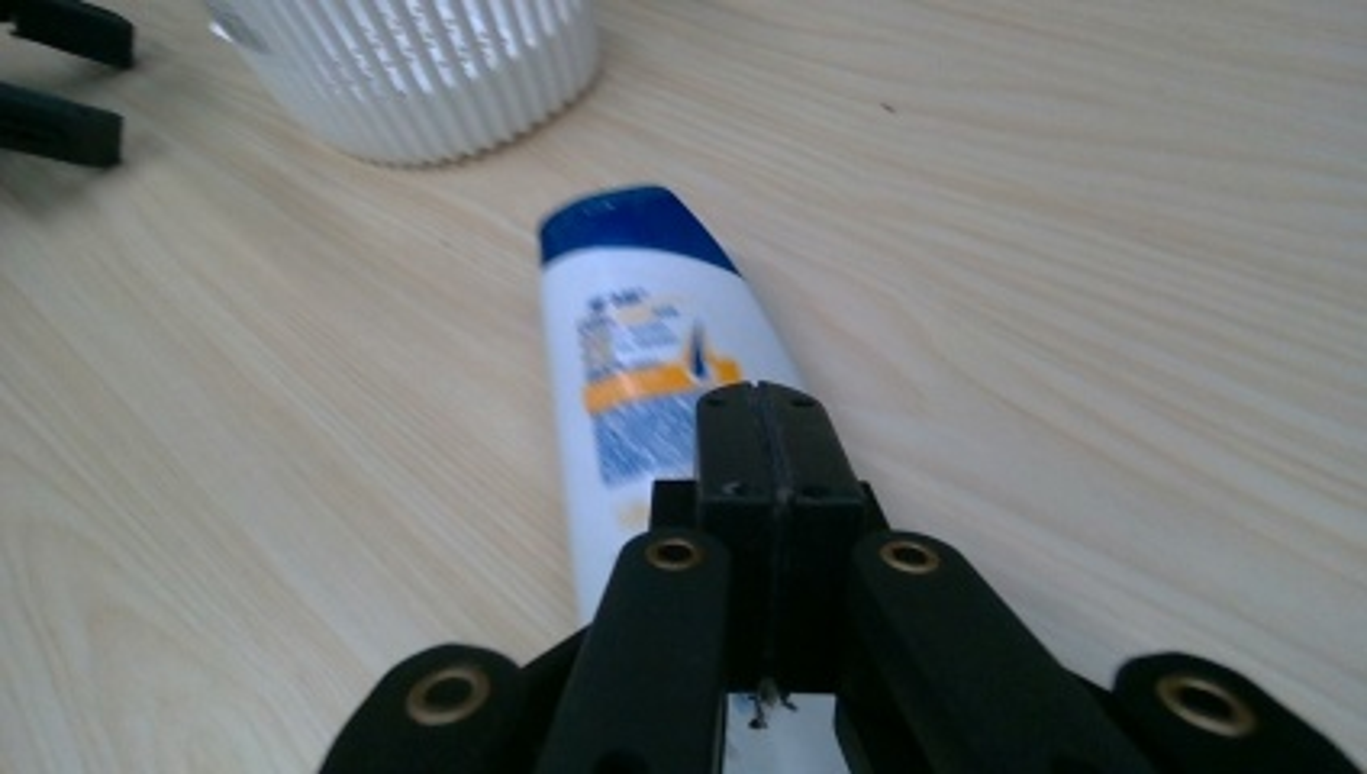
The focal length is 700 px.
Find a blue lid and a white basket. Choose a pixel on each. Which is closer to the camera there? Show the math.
Blue lid: at (633, 217), depth: about 18.5 cm
White basket: at (414, 79), depth: about 22.9 cm
Compare the depths: 18.5 < 22.9
Closer to the camera: blue lid
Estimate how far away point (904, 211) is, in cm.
21.9
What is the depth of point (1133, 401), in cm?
17.4
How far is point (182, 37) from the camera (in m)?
0.351
